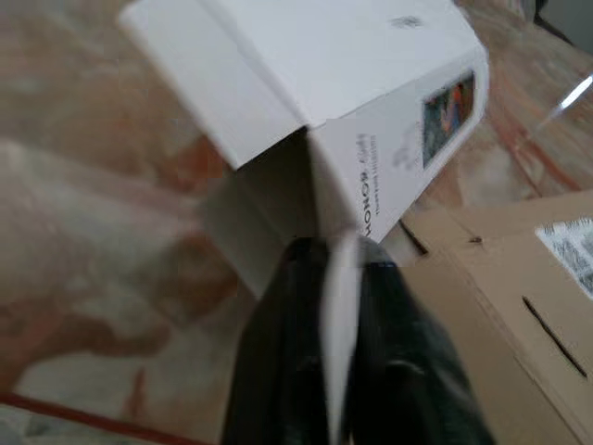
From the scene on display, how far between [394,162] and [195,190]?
8.8 centimetres

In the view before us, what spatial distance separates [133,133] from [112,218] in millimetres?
52

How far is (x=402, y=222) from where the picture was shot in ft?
0.678

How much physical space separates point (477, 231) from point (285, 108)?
177 mm

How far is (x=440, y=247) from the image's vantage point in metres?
0.197

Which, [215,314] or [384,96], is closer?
[384,96]

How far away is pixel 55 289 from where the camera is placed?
0.123m

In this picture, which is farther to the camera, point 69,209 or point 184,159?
point 184,159

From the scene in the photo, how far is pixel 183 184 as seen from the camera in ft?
0.555

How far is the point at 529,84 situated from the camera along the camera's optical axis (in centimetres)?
48.3

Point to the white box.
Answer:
[372,111]

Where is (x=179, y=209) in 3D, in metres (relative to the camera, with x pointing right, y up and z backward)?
(-0.050, 0.004, -0.159)

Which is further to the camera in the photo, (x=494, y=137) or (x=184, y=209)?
(x=494, y=137)

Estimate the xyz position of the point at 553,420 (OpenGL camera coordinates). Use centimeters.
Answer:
(9.7, -7.6, -14.1)

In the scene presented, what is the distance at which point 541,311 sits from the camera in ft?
0.610

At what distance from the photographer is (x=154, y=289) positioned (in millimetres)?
135

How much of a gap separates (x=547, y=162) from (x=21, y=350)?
1.296 feet

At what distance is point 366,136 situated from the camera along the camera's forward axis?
10.4cm
